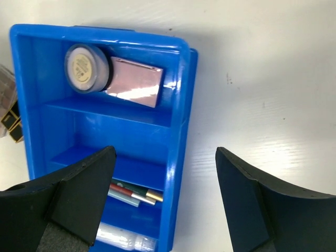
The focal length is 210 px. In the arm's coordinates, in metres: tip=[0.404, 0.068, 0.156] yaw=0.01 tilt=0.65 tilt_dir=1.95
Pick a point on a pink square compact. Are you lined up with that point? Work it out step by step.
Pink square compact: pixel (134, 81)
Going straight down, the gripper lands at: (182, 129)
Error right in the image: about -0.080 m
Error up in the image: about 0.041 m
Image right, in the arm's axes = (cos(yaw), sin(yaw)) = (cos(0.01), sin(0.01)) = (1.000, 0.010)
Image up, in the arm's axes = (-sin(yaw), cos(yaw)) = (-0.010, 1.000)
Move = error right * image right + error up * image up = -0.080 * (1.000, 0.010) + 0.041 * (-0.010, 1.000) = (-0.080, 0.040) m
New position = tip + move = (0.404, 0.068) + (-0.080, 0.040) = (0.324, 0.108) m
Distance to move = sqrt((-0.080)^2 + 0.040^2) = 0.089 m
Lined up (within 0.02 m)? 0.089 >= 0.02, so no
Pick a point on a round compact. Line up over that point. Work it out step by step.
Round compact: pixel (85, 67)
Going straight down, the gripper lands at: (182, 129)
Error right in the image: about -0.132 m
Error up in the image: about 0.059 m
Image right, in the arm's axes = (cos(yaw), sin(yaw)) = (cos(0.01), sin(0.01)) = (1.000, 0.010)
Image up, in the arm's axes = (-sin(yaw), cos(yaw)) = (-0.010, 1.000)
Move = error right * image right + error up * image up = -0.132 * (1.000, 0.010) + 0.059 * (-0.010, 1.000) = (-0.133, 0.058) m
New position = tip + move = (0.404, 0.068) + (-0.133, 0.058) = (0.271, 0.126) m
Distance to move = sqrt((-0.133)^2 + 0.058^2) = 0.145 m
Lined up before moving (within 0.02 m)? 0.145 >= 0.02, so no
